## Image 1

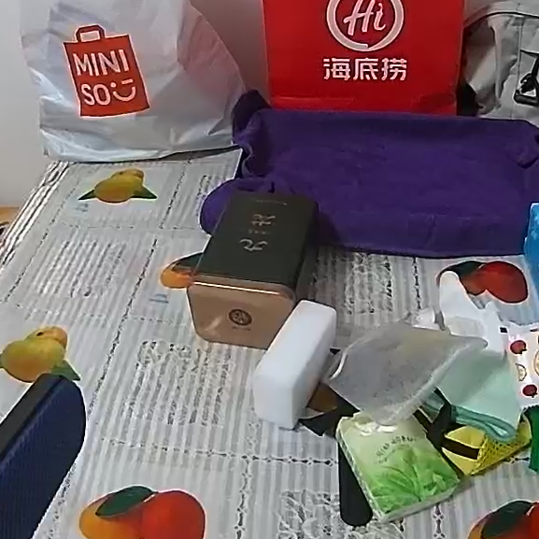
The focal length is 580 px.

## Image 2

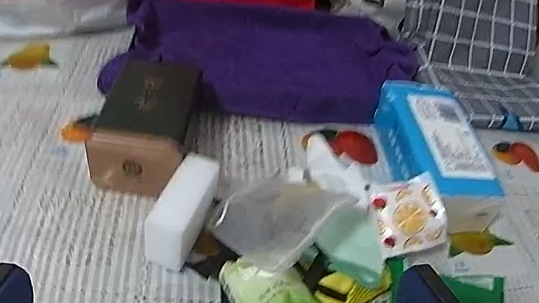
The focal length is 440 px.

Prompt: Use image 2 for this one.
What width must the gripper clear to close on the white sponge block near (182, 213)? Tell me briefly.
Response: 4.0 centimetres, roughly.

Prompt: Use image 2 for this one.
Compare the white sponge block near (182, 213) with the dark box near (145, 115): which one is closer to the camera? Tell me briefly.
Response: The white sponge block is in front.

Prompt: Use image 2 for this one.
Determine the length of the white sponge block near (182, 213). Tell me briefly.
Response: Maybe 9.2 centimetres.

